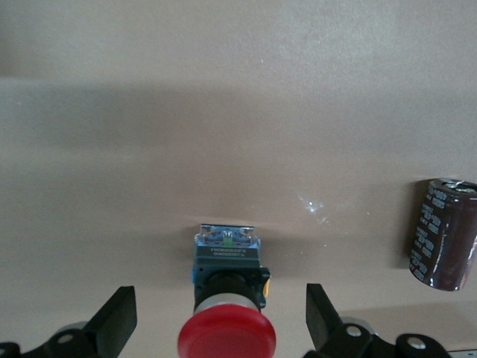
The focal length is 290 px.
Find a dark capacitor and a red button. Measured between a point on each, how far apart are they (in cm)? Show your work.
Dark capacitor: at (443, 233), depth: about 16.0 cm
Red button: at (227, 310), depth: about 10.6 cm
Difference across the image: about 12.0 cm
Depth difference = 16.0 - 10.6 = 5.4 cm
Total distance = sqrt(difference across the image^2 + depth difference^2) = sqrt(12.0^2 + 5.4^2) = 13.2 cm
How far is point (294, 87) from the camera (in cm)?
15.0
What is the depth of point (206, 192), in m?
0.17
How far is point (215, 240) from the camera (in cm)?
15.9
